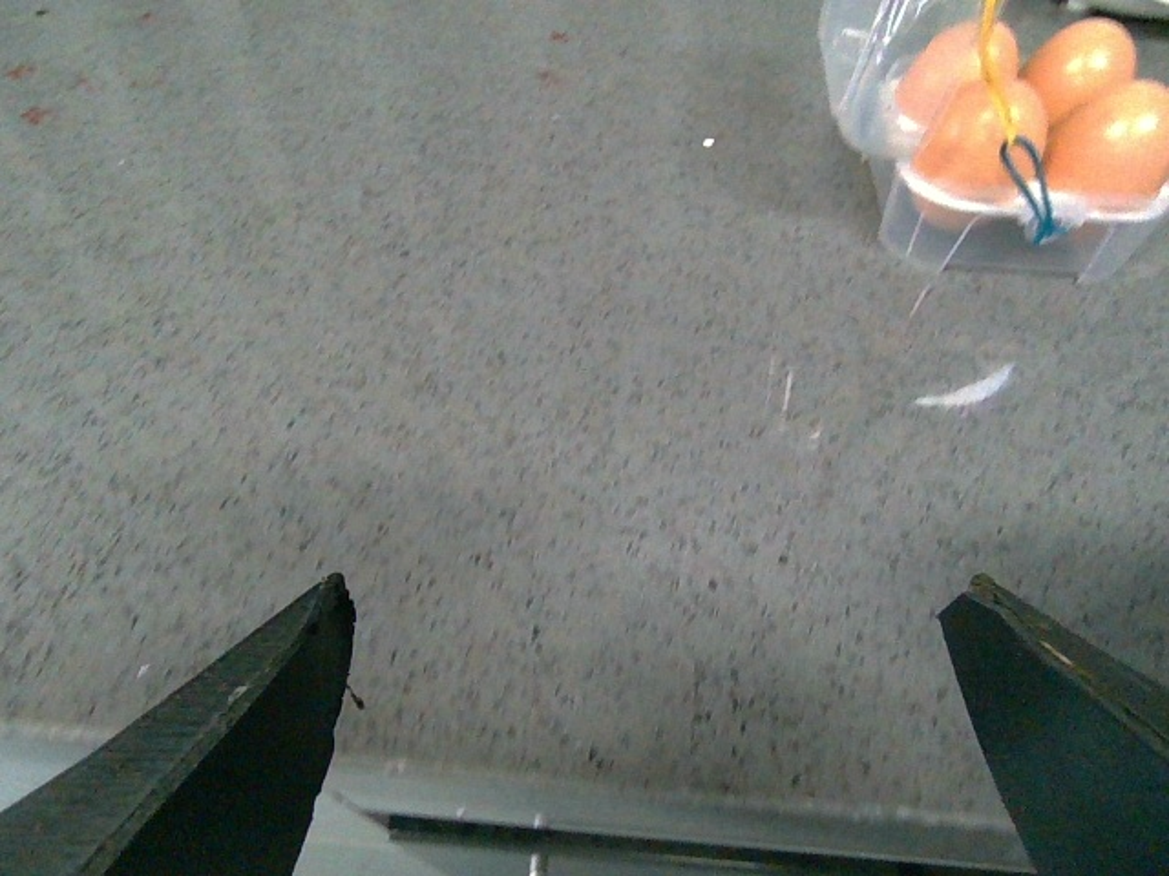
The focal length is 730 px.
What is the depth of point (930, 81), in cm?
26.5
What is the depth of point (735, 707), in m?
0.183
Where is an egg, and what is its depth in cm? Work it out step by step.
Position in the image: (1105, 156)
Endpoints: (1106, 92), (1106, 207)
Apparent size = 207 - 92 = 115 px
True size ~ 4.1 cm
Distance from the camera = focal length * true size / apparent size = 730 * 4.1 / 115 = 26.0 cm
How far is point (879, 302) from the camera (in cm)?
27.1
